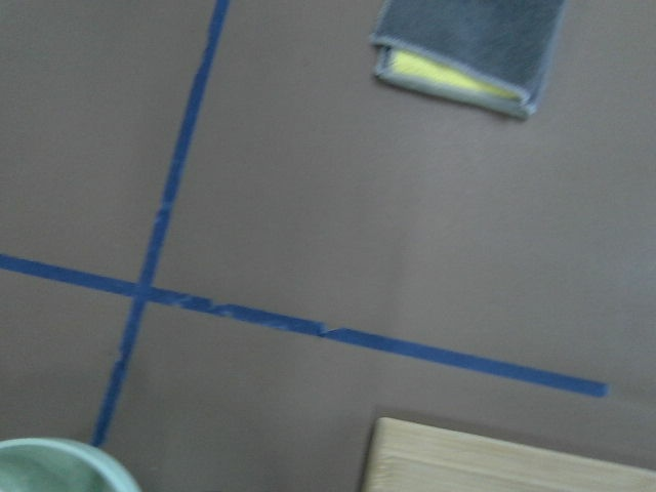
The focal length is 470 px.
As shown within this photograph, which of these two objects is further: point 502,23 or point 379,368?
point 502,23

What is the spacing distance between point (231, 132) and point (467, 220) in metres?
0.182

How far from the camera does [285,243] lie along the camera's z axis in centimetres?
33.4

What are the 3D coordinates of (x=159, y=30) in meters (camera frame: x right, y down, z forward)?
(-0.128, -0.162, 0.358)

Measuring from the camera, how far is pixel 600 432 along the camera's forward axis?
31.6 centimetres

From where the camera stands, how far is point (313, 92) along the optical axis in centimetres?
35.1

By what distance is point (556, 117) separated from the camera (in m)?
0.350

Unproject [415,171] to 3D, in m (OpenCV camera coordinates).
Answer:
(0.062, -0.053, 0.342)

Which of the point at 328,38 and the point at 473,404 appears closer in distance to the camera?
the point at 473,404

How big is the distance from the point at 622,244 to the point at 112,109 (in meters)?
0.381

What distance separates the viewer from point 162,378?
319 mm

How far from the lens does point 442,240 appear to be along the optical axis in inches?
13.20

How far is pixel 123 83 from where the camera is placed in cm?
35.1

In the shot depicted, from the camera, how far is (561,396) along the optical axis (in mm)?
319

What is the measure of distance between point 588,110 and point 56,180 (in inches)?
15.42

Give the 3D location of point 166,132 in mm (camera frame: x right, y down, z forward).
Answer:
(-119, -81, 345)

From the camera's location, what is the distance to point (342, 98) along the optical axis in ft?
1.149

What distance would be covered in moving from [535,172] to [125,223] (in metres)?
0.296

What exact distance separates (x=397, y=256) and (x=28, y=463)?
0.263 metres
